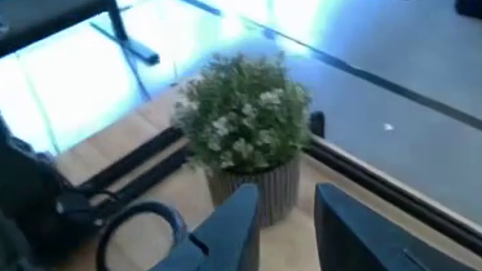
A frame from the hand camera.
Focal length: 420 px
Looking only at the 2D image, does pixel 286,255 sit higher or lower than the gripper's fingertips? In the 2D image, pixel 286,255 appears lower than the gripper's fingertips.
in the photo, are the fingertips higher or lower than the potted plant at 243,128 The fingertips are lower in the photo.
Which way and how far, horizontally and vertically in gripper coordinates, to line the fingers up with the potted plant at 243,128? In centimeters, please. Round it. Go 2cm left and 11cm down.
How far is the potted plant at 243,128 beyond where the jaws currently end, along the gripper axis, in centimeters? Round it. It's 34cm.
